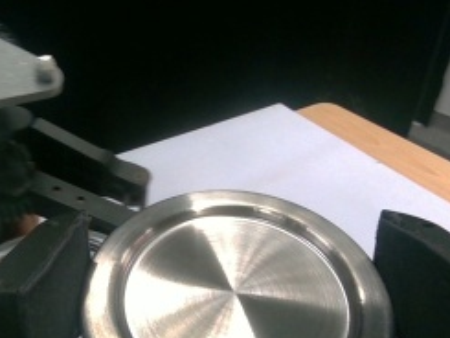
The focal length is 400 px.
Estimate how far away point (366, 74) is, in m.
1.295
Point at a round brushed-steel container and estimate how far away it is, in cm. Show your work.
Location: (237, 324)
Opposite edges: (83, 312), (390, 312)
Size in pixels = 390 - 83 = 307 px
True size ≈ 6.2 cm
Distance from the camera = focal length * true size / size in pixels = 400 * 6.2 / 307 = 8.1 cm
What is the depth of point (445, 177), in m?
0.487
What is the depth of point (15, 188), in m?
0.147
